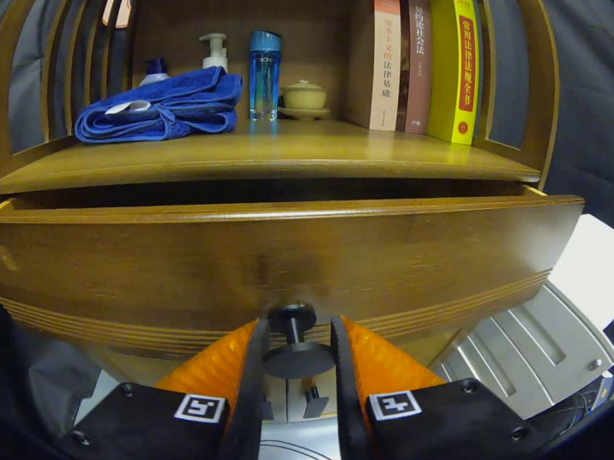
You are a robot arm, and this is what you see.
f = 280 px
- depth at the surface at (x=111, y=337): 0.133 meters.
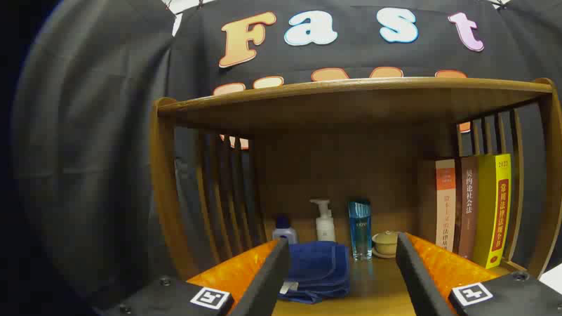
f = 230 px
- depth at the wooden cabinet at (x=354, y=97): 0.249 meters.
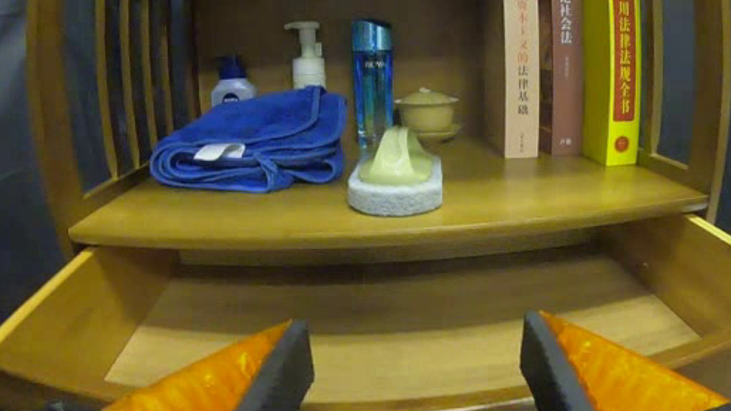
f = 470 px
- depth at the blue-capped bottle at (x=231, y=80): 0.579 meters.
